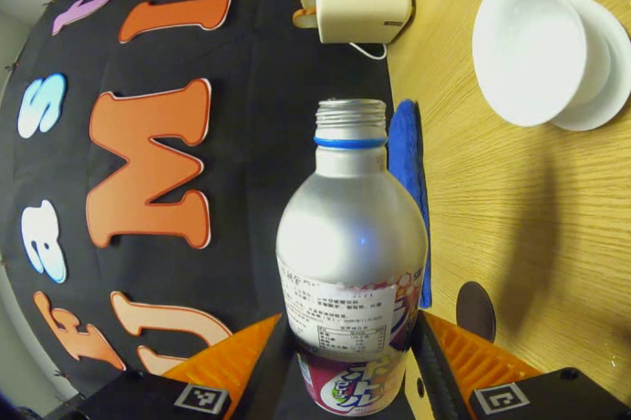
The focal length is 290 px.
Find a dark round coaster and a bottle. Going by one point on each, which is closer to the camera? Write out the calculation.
Dark round coaster: at (475, 305), depth ≈ 24.4 cm
Bottle: at (353, 237), depth ≈ 9.1 cm
Compare the depths: 9.1 < 24.4
Answer: bottle
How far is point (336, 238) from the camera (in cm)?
9.1
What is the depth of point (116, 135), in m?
0.446
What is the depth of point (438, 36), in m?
0.290
